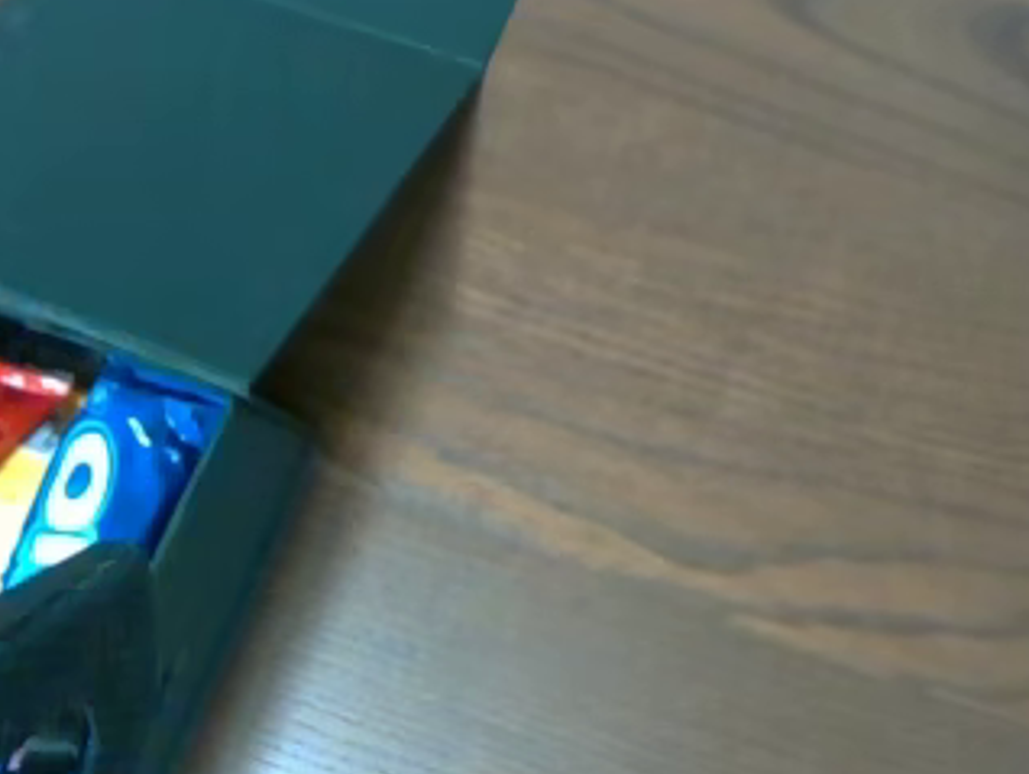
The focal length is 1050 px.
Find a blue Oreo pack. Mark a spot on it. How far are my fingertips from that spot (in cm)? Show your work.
Where the fingertips would meet: at (651, 620), depth ≈ 9.5 cm
Blue Oreo pack: at (140, 432), depth ≈ 33.1 cm
Forward = object depth - fingertip depth = 33.1 - 9.5 = 23.6 cm
Right of the fingertips ≈ -16.2 cm
Down from the fingertips ≈ 2.8 cm
Distance = √(forward² + right² + down²) = √(23.6² + (-16.2)² + 2.8²) = 28.8 cm
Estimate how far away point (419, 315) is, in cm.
42.2
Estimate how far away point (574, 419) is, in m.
0.409
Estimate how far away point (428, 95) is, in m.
0.440
